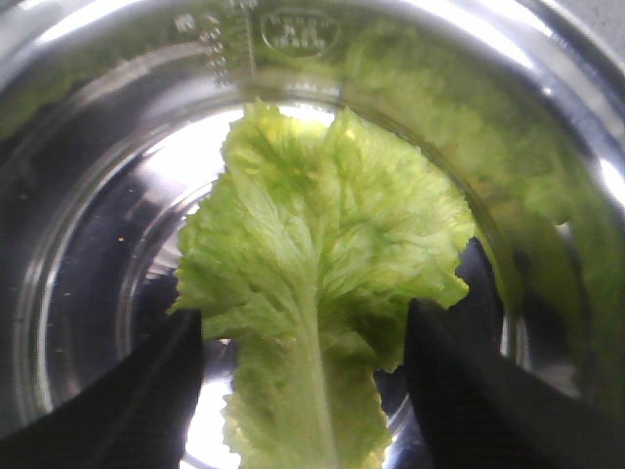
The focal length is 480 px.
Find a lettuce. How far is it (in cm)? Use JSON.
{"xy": [326, 225], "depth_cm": 12.9}
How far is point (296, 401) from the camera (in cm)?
12.4
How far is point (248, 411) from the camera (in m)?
0.129
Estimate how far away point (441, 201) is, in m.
0.135
